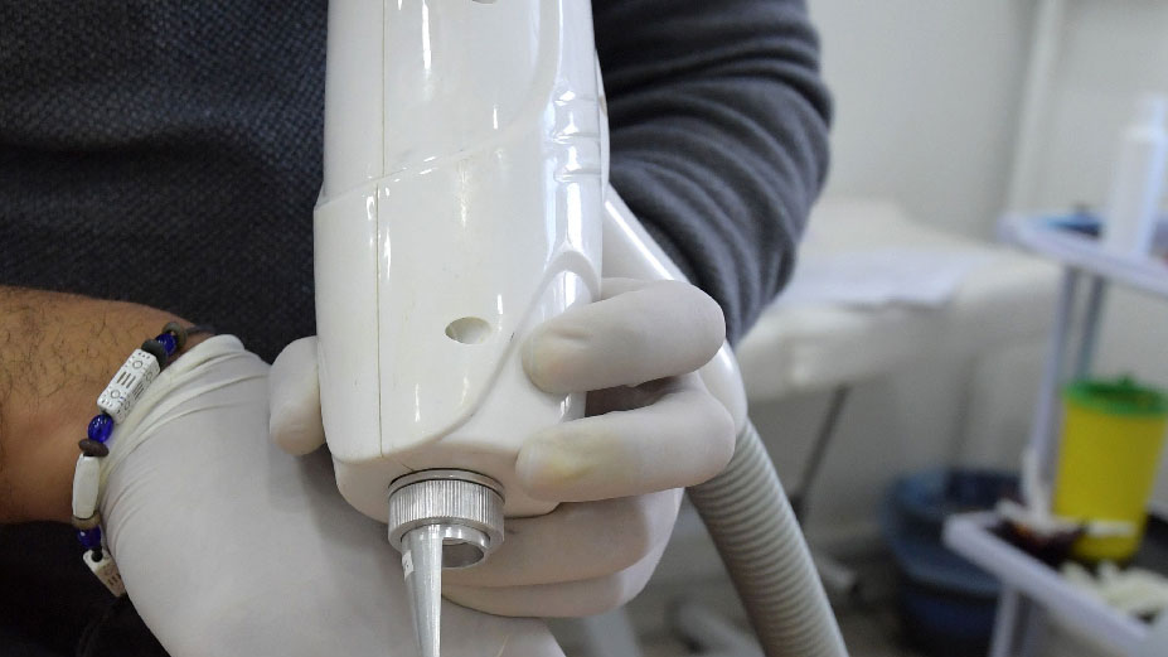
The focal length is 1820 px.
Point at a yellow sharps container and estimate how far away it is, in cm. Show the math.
Location: (1110, 459)
Edges: (1095, 560), (1122, 377)
Span in pixels = √((1122 − 1095)² + (560 − 377)²) = 185 px
Actual span ≈ 13.7 cm
Distance = focal length × actual span / span in pixels = 1820 × 13.7 / 185 = 134.8 cm
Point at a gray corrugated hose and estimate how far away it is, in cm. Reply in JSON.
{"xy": [772, 578], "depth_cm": 64.2}
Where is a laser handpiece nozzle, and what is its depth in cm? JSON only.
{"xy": [437, 546], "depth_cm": 48.3}
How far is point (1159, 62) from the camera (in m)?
1.602
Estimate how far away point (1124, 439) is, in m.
1.341
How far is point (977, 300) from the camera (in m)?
1.394
